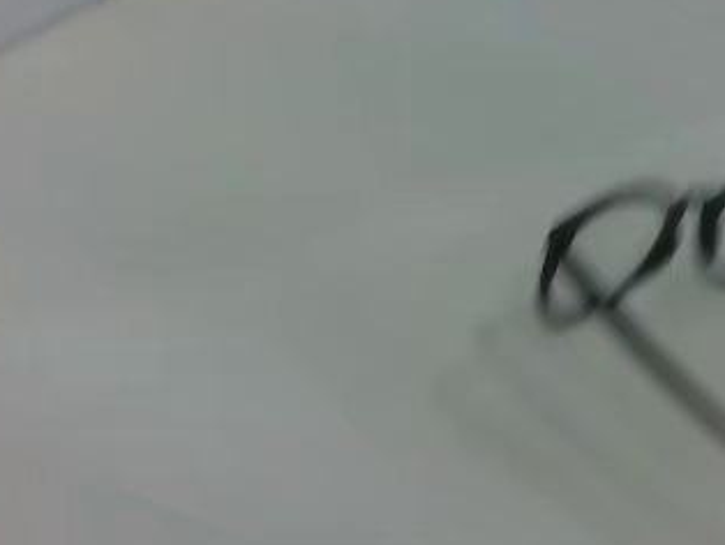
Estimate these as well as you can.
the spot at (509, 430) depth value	449 mm
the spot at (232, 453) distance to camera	421 mm
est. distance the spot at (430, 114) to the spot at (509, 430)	196 mm
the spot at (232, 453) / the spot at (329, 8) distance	306 mm
